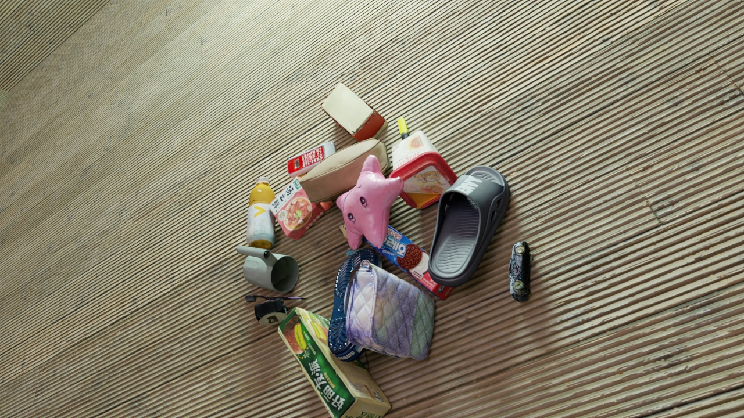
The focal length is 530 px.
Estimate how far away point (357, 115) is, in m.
1.24
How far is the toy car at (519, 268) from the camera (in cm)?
90.5
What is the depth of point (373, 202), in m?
1.00
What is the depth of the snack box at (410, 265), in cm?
103.3
